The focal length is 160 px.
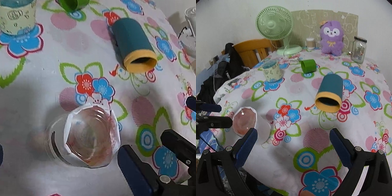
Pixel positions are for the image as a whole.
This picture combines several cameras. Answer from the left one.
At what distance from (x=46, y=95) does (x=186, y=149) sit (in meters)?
0.19

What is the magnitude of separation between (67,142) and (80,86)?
12.6cm

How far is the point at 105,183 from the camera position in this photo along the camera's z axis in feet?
0.66

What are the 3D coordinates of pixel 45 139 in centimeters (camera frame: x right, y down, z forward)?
(-6.6, 5.3, 19.1)

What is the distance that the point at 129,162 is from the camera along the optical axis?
0.321 feet

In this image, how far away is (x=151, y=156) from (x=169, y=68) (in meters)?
0.23

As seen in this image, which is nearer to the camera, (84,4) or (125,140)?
(125,140)

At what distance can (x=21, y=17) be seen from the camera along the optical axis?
198 millimetres

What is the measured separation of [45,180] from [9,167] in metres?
0.05

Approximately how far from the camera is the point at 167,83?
34.1 centimetres

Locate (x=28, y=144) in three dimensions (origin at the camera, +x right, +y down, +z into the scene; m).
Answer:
(-0.086, 0.060, 0.180)

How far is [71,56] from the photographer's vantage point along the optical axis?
259 mm

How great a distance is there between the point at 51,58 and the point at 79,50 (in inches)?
2.19

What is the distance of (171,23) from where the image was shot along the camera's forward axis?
850mm

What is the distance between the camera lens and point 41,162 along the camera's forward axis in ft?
0.58

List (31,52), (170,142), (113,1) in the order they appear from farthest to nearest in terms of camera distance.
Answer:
(113,1) → (31,52) → (170,142)

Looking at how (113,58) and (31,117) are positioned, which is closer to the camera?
(31,117)

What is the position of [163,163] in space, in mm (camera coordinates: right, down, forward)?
(128, 116, 258)

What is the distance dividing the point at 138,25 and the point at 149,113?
17.3cm

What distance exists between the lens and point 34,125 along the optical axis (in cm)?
19.3

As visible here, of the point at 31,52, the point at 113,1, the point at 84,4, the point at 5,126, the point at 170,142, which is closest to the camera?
the point at 170,142

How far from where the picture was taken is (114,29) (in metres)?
0.30
